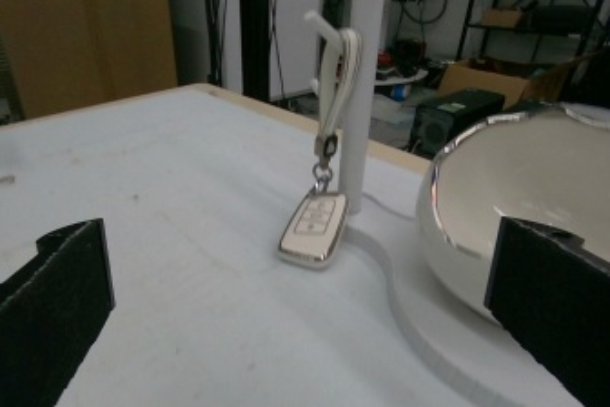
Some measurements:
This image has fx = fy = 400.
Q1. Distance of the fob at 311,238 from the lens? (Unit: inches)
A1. 12in

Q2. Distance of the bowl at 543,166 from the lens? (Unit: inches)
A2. 9in

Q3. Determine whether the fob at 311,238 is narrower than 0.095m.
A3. Yes

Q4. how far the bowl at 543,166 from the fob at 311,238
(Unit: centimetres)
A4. 15cm

